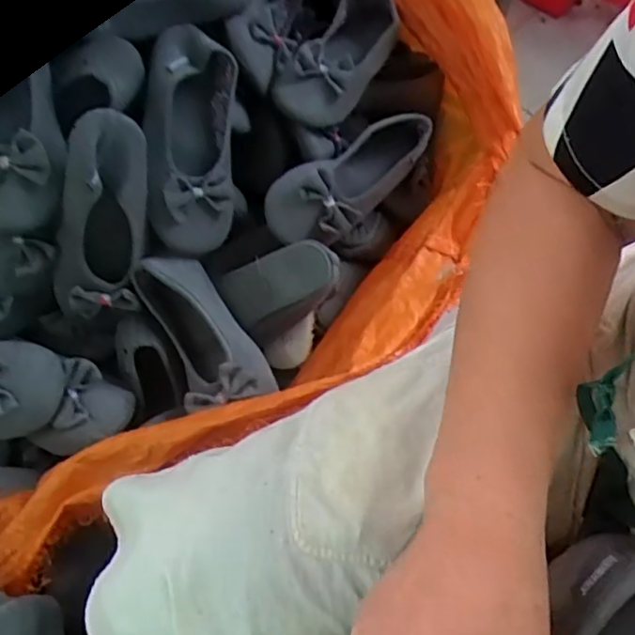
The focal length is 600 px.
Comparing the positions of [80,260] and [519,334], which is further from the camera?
[80,260]

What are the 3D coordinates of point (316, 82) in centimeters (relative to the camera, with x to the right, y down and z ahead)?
(-0.2, -28.9, 73.2)

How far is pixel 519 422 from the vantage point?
0.853 feet

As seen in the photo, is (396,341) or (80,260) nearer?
(396,341)

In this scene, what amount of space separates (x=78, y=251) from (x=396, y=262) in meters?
0.357

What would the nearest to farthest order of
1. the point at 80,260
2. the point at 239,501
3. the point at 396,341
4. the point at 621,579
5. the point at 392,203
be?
the point at 621,579 < the point at 239,501 < the point at 396,341 < the point at 80,260 < the point at 392,203

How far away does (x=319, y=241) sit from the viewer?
65.7cm

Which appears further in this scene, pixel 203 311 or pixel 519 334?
pixel 203 311

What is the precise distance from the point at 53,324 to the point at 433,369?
48.9 cm

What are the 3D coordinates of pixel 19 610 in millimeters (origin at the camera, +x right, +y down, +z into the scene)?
(-238, 234, 476)

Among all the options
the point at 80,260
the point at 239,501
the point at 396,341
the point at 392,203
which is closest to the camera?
the point at 239,501

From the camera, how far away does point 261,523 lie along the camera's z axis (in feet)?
1.040

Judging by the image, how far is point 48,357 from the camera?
2.073 ft

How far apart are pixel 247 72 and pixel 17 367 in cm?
41.3

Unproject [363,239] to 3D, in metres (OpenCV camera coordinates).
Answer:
(0.058, -0.097, 0.739)

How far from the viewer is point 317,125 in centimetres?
73.0

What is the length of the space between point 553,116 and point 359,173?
1.475 feet

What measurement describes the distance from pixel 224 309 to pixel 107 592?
341 mm

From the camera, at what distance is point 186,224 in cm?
64.2

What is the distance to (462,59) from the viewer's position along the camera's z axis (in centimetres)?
80.2

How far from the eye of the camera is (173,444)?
0.546m

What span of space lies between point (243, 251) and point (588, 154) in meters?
0.495

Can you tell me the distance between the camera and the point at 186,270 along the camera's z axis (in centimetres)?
65.1
